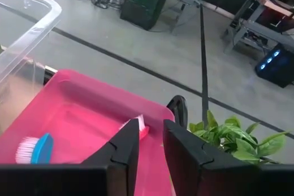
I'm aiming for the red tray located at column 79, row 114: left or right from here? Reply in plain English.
Left, judging by the image.
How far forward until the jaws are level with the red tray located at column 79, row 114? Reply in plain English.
Approximately 185 mm.
